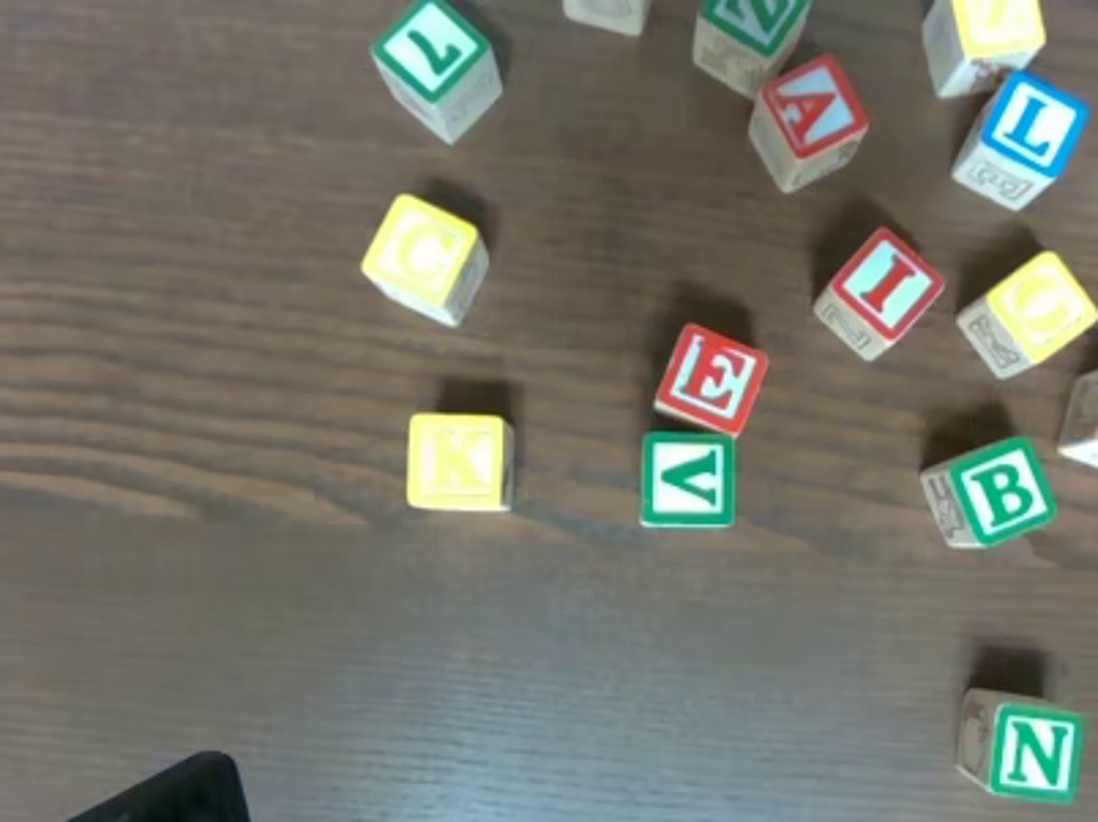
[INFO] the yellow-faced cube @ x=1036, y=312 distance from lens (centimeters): 30.0
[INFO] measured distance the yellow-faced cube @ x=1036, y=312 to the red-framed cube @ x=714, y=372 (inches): 4.4
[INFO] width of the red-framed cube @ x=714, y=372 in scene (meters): 0.030
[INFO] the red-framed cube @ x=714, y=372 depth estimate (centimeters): 29.4
